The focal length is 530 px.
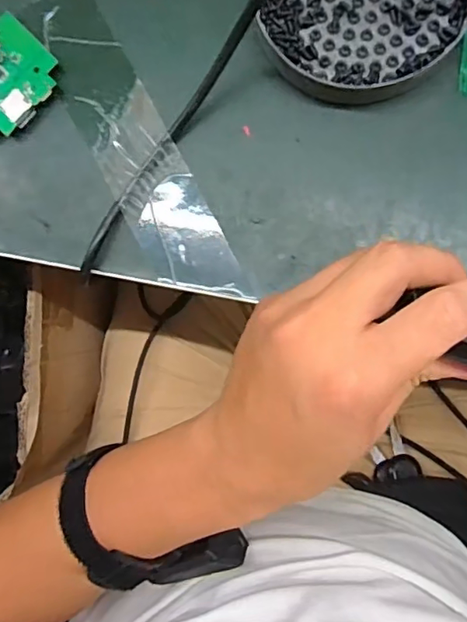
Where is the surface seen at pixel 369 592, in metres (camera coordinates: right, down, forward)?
(0.078, 0.162, 0.302)

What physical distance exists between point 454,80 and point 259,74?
0.104m

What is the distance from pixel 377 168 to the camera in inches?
11.75

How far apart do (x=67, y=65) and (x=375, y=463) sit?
1.267ft

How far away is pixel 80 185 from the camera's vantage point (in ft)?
1.022

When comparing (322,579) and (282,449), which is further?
(322,579)

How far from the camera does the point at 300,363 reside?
205mm

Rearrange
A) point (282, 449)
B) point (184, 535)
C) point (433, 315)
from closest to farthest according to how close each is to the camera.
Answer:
point (433, 315) < point (282, 449) < point (184, 535)

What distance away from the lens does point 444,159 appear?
297mm

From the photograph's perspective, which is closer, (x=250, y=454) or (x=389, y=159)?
(x=250, y=454)

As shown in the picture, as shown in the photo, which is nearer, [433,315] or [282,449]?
[433,315]

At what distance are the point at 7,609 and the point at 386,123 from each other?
0.346 metres

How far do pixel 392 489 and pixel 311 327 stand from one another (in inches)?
11.63

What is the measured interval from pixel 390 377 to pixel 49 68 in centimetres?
25.6

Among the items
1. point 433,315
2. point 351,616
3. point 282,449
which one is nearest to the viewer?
point 433,315

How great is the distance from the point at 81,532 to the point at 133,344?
0.769 feet

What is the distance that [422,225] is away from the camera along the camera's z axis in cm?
29.6

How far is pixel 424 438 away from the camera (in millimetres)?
465

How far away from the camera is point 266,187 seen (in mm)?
302

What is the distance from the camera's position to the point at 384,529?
36.3 cm

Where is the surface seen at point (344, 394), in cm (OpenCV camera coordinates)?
(4.0, 3.1, 19.5)

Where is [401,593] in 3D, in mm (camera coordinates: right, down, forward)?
(97, 165, 307)

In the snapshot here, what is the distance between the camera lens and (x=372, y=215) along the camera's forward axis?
0.298m
